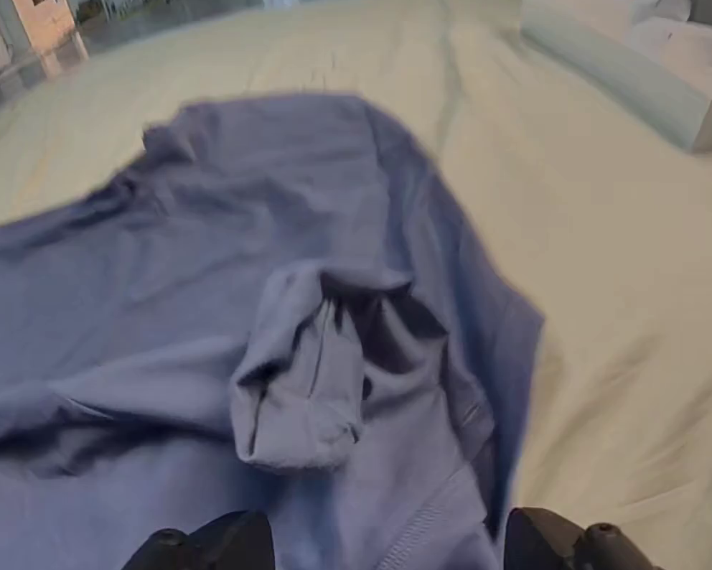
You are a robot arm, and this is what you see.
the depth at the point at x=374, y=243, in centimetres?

23 centimetres

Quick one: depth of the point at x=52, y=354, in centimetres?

21 centimetres

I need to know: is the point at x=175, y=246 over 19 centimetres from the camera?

Yes

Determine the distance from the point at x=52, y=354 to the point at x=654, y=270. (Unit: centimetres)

36 centimetres

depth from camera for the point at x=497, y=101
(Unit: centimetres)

32 centimetres

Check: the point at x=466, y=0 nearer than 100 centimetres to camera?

Yes

